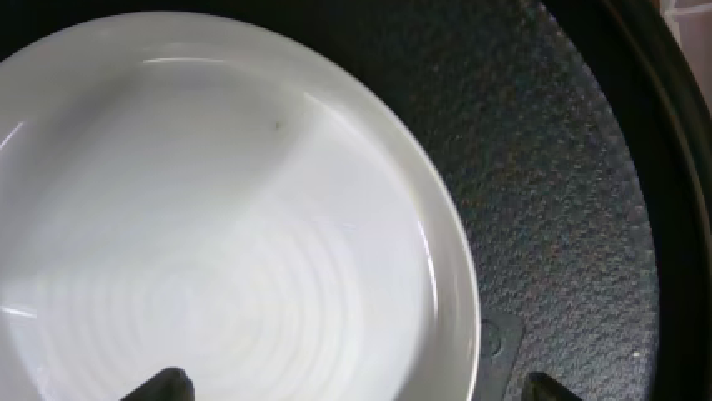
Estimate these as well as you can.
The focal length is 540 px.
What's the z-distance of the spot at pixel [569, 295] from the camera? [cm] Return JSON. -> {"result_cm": 17.3}
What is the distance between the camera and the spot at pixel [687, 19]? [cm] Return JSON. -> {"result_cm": 15.8}
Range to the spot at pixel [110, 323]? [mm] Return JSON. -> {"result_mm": 187}
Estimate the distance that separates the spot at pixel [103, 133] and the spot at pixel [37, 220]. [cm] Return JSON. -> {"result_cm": 3.9}
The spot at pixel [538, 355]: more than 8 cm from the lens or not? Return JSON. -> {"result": true}
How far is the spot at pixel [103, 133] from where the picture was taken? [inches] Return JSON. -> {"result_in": 7.0}
